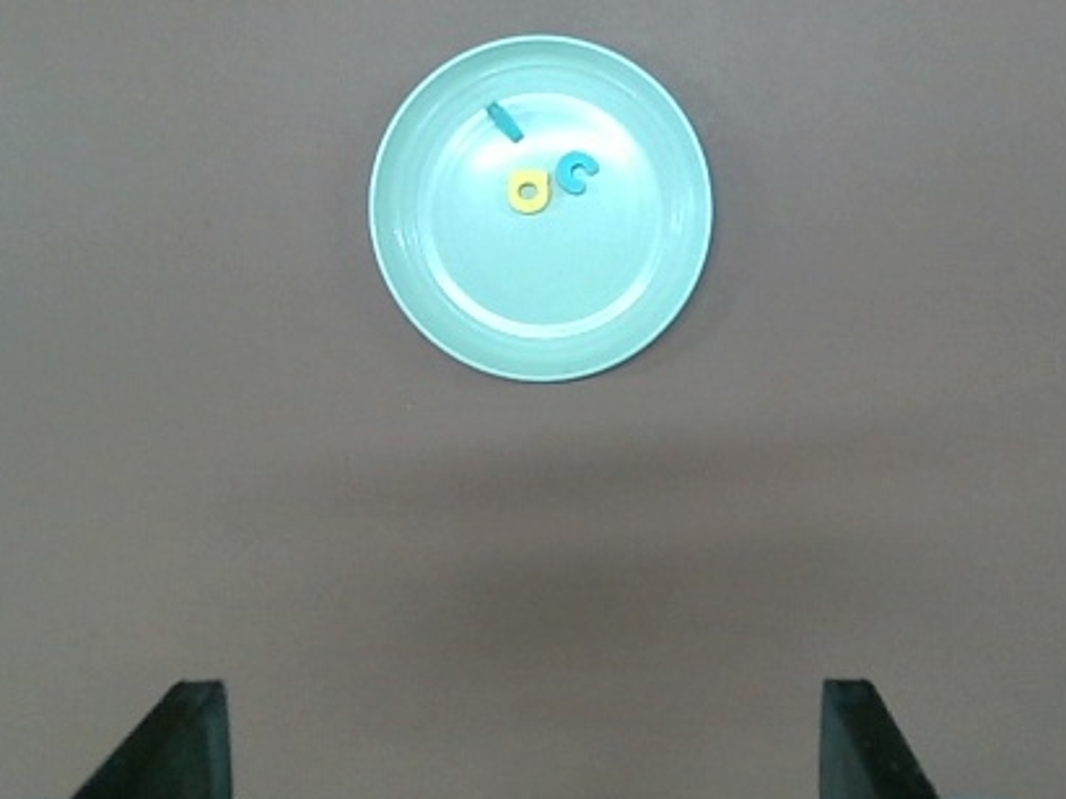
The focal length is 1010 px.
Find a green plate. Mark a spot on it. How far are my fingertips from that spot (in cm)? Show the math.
Where the fingertips would meet: pixel (528, 702), depth ≈ 16.4 cm
Green plate: pixel (527, 291), depth ≈ 59.8 cm
Ahead = object depth - fingertip depth = 59.8 - 16.4 = 43.4 cm
Right of the fingertips ≈ -2.8 cm
Down from the fingertips ≈ -8.1 cm
Straight-line distance = √(ahead² + right² + down²) = √(43.4² + (-2.8)² + (-8.1)²) = 44.2 cm
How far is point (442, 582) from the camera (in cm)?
62.7
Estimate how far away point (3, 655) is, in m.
0.641
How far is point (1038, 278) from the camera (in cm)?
59.6
